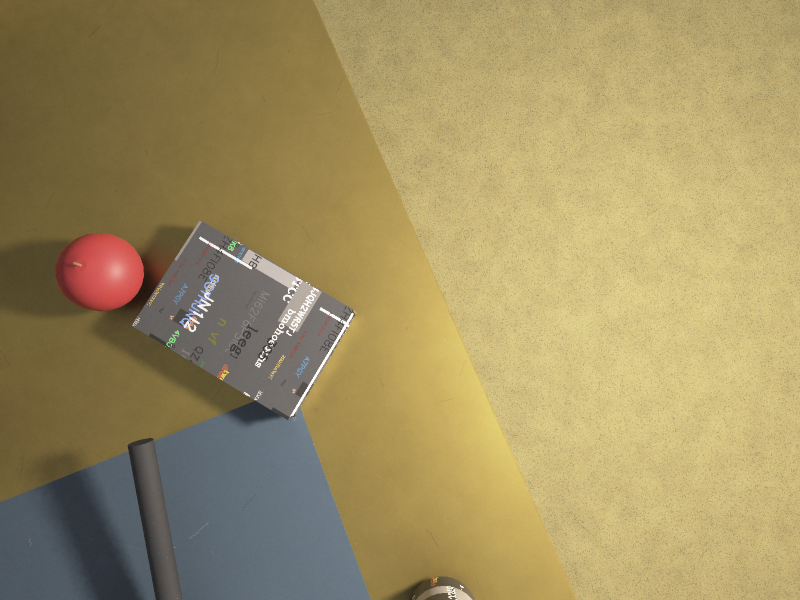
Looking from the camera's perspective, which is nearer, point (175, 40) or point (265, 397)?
point (265, 397)

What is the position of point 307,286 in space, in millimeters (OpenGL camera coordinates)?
(-93, 14, -556)

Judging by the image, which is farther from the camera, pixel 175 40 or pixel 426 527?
pixel 175 40

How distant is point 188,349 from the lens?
1.798 ft

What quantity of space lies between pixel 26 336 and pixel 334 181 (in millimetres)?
364

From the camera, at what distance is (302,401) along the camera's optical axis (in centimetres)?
57.3

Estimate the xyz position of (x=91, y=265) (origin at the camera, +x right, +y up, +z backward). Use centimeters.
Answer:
(-29.0, 3.2, -52.2)

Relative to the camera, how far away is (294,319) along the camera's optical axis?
552 mm

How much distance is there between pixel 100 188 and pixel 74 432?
261mm

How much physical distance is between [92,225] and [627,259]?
1.226 m

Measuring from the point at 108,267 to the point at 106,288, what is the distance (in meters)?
0.020

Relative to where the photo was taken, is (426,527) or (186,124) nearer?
(426,527)

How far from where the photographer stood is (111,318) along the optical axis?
587 mm

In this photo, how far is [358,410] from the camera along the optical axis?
0.574 metres

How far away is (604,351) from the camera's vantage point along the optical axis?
1.386 meters

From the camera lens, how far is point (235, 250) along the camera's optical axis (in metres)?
0.561

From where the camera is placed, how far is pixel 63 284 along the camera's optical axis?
20.71 inches

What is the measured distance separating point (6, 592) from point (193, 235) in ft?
1.309

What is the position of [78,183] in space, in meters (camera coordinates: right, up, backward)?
(-0.351, 0.127, -0.606)

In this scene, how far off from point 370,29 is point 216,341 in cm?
122.9

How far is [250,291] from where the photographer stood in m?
0.556
